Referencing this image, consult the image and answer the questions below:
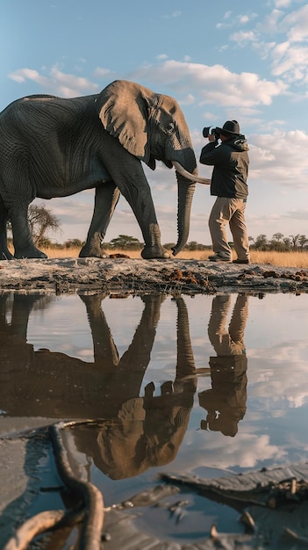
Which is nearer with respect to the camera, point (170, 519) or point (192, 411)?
point (170, 519)

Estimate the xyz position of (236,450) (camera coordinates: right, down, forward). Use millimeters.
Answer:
(289, 614, 1933)

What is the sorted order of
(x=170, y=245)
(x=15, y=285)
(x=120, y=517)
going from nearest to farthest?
(x=120, y=517) < (x=15, y=285) < (x=170, y=245)

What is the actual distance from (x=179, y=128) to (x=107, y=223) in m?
2.59

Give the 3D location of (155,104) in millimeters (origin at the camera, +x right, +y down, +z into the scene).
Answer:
(37, -3571, 11594)

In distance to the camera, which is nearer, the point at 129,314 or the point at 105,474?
the point at 105,474

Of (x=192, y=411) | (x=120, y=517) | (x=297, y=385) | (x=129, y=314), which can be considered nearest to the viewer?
(x=120, y=517)

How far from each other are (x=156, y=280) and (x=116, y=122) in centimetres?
354

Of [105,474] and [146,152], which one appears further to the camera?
[146,152]

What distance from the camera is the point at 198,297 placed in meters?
8.02

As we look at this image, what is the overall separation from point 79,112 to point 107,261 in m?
3.38

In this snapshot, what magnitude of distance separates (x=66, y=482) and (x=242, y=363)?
1964 millimetres

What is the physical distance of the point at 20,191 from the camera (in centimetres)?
1195

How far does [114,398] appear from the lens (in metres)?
2.56

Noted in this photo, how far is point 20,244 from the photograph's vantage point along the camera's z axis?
12.0 m

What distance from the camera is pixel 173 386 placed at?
111 inches

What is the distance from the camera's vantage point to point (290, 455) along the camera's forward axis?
1892 mm

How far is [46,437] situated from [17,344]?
1945 mm

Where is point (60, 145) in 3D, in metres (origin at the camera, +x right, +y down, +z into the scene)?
(-2.01, -2.77, 11.80)

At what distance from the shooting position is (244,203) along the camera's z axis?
11.3m

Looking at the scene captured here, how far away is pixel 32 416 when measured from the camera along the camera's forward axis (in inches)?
89.9

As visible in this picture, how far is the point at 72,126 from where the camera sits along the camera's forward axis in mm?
11711

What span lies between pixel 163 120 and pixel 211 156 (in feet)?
4.80
